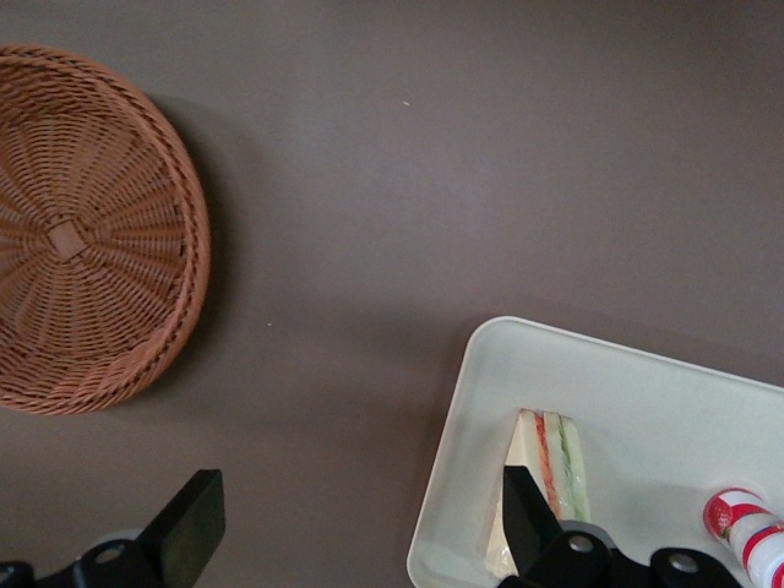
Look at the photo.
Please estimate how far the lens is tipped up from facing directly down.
8°
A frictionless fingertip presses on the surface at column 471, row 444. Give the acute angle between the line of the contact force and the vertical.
1°
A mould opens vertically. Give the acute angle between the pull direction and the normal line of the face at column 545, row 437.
44°
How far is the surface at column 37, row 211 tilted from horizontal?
5°
